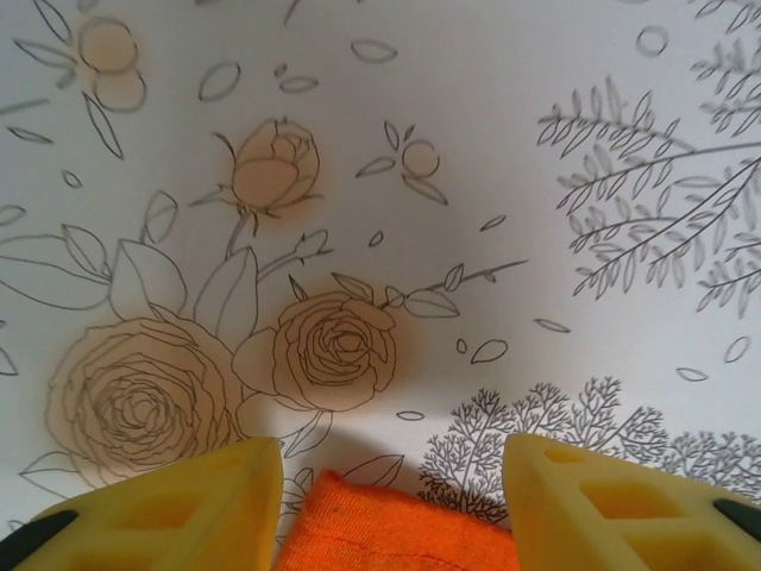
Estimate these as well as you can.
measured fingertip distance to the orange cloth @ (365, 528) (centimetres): 2.2
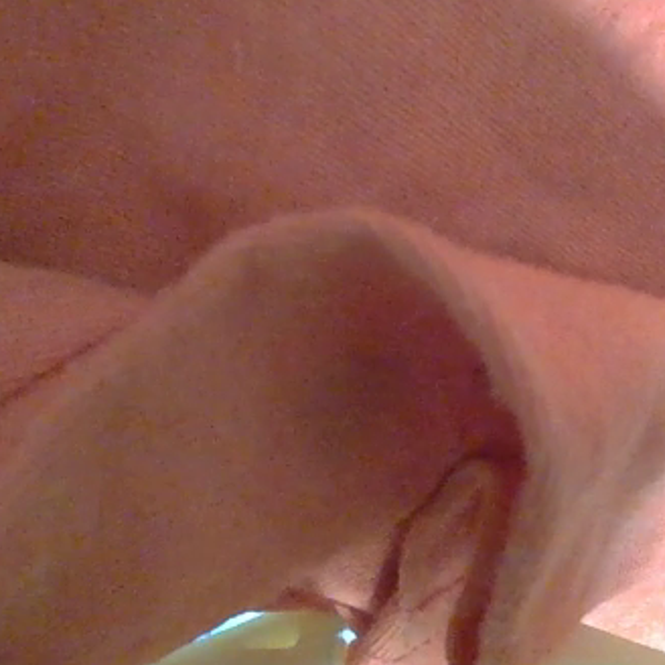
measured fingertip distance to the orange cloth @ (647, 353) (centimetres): 4.3
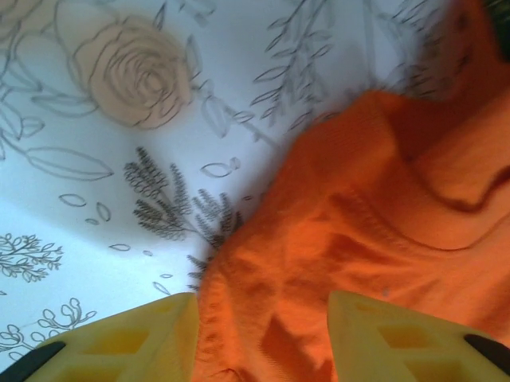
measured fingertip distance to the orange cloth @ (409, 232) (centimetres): 5.3
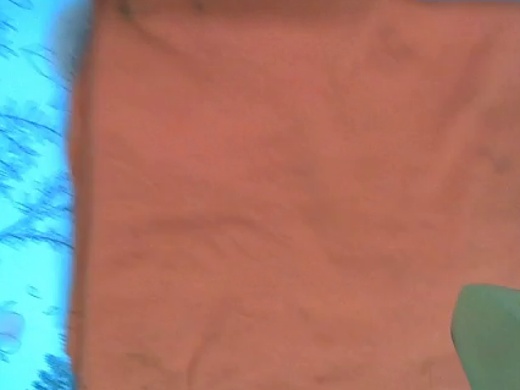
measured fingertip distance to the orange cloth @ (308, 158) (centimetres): 13.8
